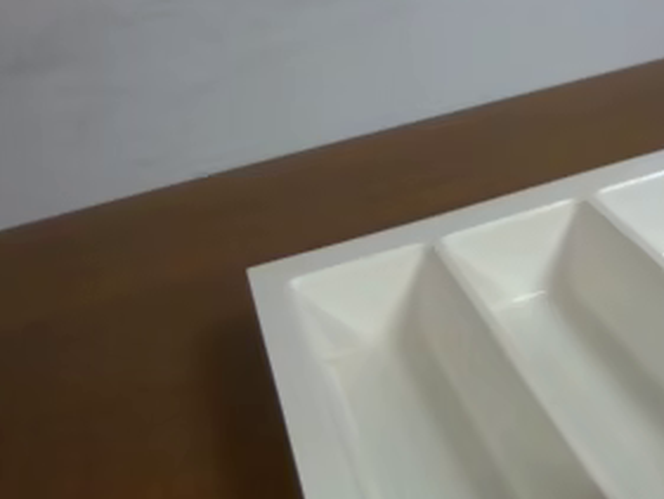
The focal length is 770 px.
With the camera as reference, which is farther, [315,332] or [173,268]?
[173,268]

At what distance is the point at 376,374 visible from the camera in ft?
1.218

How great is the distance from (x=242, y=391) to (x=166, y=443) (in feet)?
0.147

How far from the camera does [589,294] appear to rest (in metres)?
0.377

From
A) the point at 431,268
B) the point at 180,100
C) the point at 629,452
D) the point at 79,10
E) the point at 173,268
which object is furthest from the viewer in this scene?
the point at 180,100

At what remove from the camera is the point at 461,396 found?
34.3cm

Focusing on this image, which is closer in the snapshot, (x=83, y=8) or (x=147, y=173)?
(x=83, y=8)

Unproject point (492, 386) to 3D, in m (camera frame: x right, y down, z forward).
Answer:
(0.067, 0.057, 0.315)

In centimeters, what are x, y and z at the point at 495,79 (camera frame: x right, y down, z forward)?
(13.4, -13.8, 63.2)

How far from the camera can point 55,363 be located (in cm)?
43.5

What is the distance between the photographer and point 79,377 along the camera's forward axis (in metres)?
0.419

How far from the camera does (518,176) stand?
1.699 ft

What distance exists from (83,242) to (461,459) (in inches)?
13.73

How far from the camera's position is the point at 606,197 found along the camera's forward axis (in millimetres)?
388

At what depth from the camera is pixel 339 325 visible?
1.257ft

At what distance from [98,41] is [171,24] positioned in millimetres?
53

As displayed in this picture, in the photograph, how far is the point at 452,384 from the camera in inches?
13.89

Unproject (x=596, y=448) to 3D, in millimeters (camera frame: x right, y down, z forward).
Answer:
(109, 82, 305)

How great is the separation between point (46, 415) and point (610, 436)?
0.910 feet

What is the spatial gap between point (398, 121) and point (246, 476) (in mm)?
375

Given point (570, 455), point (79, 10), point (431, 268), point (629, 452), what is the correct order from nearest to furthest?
point (570, 455) < point (629, 452) < point (431, 268) < point (79, 10)

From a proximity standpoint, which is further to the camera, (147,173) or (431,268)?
(147,173)

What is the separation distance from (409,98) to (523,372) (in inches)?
14.96
